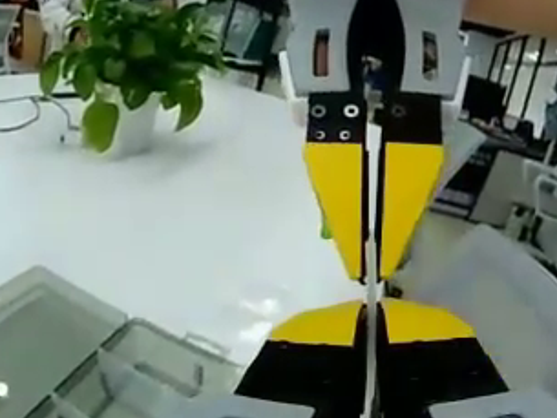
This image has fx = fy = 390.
Depth-wise, of point (52, 236) and point (333, 254), the nearer is point (52, 236).
Ranking point (415, 313) and point (72, 305) by depth, the farther comes out as point (72, 305).
Point (86, 86) has a depth from the camera of 58.3 centimeters.
Point (256, 183) sits 72.9 centimeters from the camera.
Looking through the camera, point (178, 46) is about 60.9 centimeters away.
